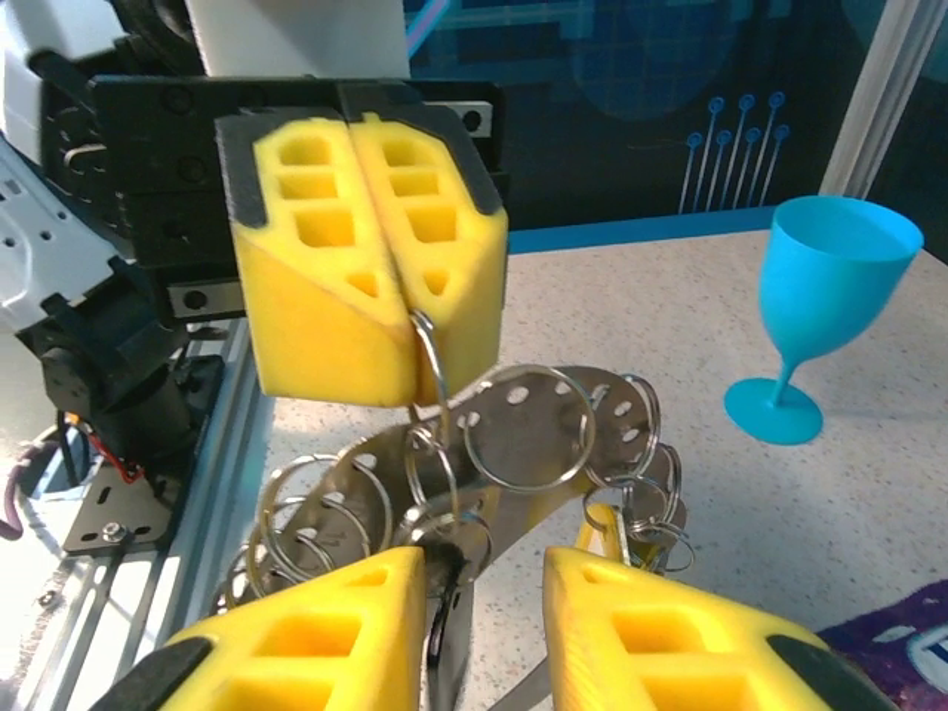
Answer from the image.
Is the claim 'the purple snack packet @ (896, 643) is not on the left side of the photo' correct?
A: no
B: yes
B: yes
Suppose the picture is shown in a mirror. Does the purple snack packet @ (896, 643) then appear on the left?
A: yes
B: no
A: yes
